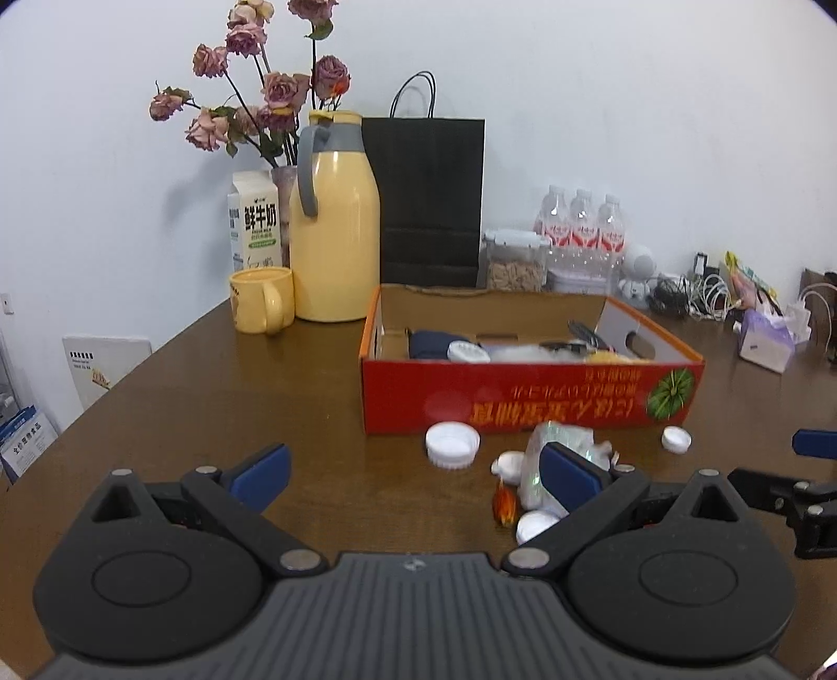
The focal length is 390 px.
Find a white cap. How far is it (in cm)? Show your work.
Pixel: (451, 444)
Endpoints: (426, 445), (478, 445)
Span in pixels = 478 - 426 = 52 px
Actual span ≈ 4.0 cm
Depth = focal length * actual span / span in pixels = 390 * 4.0 / 52 = 30.0 cm
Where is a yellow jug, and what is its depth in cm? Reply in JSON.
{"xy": [335, 204], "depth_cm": 50.3}
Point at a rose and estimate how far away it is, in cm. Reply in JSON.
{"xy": [207, 62], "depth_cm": 44.3}
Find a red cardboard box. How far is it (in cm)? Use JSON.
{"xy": [408, 395], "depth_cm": 30.0}
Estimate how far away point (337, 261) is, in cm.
53.5
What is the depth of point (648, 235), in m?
0.740
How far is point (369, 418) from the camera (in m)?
0.310
